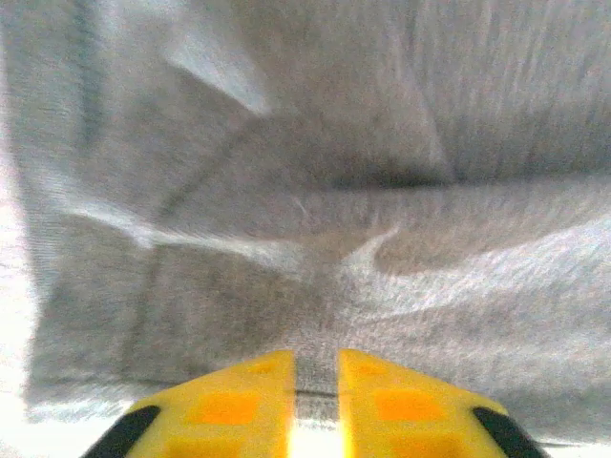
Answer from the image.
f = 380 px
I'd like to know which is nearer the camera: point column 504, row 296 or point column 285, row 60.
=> point column 285, row 60
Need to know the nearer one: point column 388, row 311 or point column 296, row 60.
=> point column 296, row 60
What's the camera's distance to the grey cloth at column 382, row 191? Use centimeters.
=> 9.2
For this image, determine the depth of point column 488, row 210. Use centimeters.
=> 9.5
